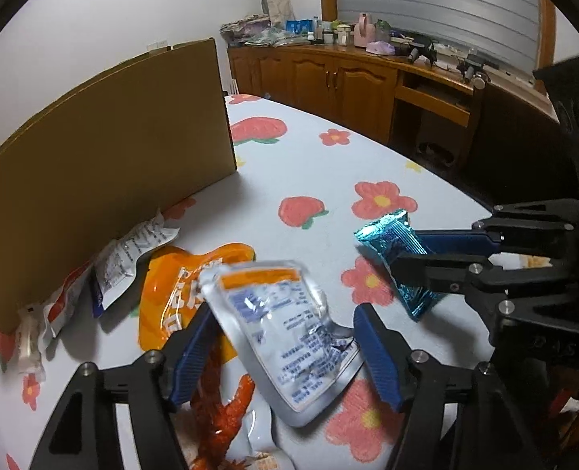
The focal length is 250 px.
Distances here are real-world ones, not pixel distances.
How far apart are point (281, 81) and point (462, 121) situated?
1190 millimetres

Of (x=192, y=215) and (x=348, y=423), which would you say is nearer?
(x=348, y=423)

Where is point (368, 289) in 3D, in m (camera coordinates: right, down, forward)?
(0.046, 0.032, 0.138)

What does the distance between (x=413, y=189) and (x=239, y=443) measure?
216mm

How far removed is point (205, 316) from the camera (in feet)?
0.324

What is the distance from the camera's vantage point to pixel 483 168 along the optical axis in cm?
52.4

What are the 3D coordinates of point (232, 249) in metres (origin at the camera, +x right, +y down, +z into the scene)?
(-0.036, 0.009, 0.154)

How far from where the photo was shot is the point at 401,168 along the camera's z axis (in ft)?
0.694

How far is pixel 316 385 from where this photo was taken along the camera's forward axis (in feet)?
0.302

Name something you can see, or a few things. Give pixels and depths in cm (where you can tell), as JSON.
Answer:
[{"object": "crayfish-print pack", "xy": [226, 418], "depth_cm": 8.8}, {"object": "orange pouch", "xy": [173, 285], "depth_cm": 12.8}, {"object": "cardboard box", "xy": [100, 168], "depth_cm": 12.6}, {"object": "orange band", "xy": [261, 278]}]

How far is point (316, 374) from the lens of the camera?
0.309 feet

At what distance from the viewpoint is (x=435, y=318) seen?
12.1 cm

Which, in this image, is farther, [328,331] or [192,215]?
[192,215]

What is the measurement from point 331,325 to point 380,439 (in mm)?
65

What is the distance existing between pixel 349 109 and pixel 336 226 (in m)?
1.283

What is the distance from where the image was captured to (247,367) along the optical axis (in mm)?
92

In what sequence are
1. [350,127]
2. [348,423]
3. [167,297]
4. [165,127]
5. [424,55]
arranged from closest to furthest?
[348,423] < [167,297] < [165,127] < [424,55] < [350,127]

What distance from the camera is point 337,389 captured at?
94mm
